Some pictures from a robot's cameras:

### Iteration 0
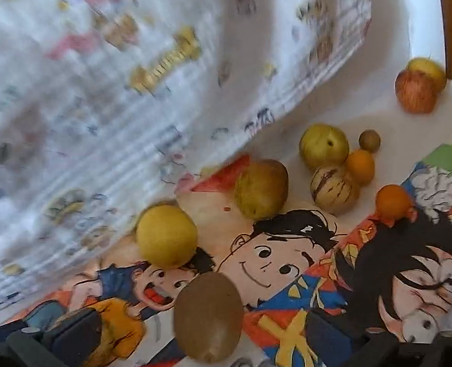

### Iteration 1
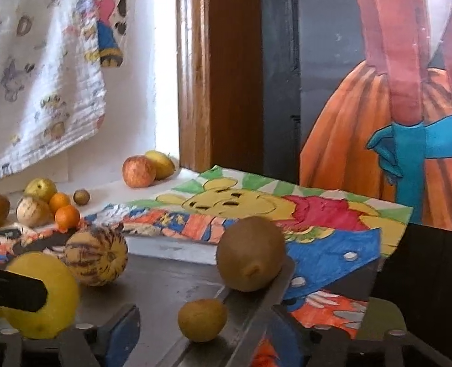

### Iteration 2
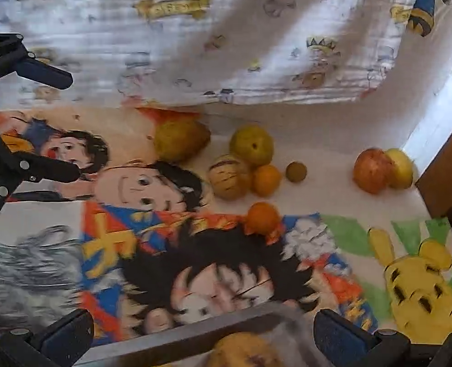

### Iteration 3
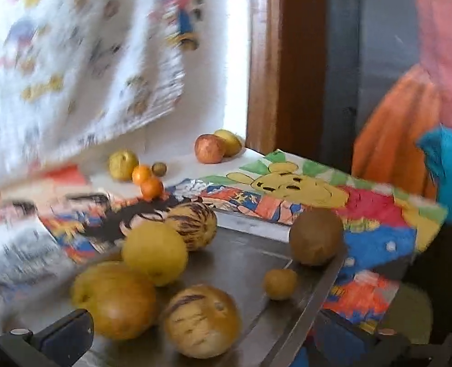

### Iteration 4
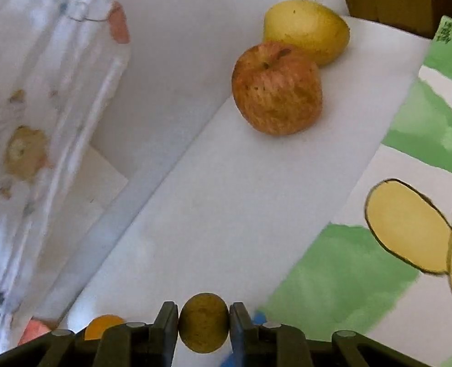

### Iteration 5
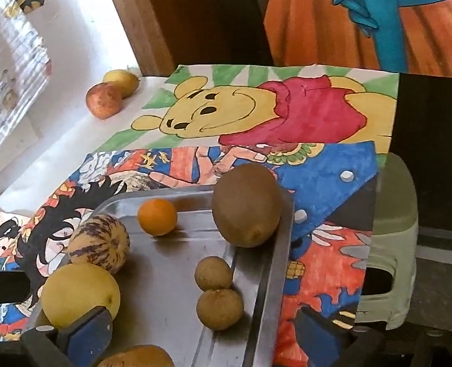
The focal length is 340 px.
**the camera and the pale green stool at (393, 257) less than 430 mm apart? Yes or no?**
no

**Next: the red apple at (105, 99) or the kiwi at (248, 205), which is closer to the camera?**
the kiwi

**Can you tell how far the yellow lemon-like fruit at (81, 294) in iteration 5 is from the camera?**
around 209 mm

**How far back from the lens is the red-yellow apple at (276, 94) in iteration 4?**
around 215 mm

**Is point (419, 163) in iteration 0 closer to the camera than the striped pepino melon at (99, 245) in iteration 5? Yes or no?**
no

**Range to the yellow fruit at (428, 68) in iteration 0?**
around 424 mm

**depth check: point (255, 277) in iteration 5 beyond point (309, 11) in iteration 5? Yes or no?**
no

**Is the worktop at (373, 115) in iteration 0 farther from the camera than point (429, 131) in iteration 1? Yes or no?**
no

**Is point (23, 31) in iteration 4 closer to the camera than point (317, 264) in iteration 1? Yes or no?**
yes

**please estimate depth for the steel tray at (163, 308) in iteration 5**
around 235 mm

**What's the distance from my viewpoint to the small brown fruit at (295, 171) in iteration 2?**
around 425 mm

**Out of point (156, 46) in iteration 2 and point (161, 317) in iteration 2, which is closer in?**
point (161, 317) in iteration 2

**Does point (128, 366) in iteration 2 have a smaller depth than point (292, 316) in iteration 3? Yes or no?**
yes

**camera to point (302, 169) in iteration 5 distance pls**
around 294 mm

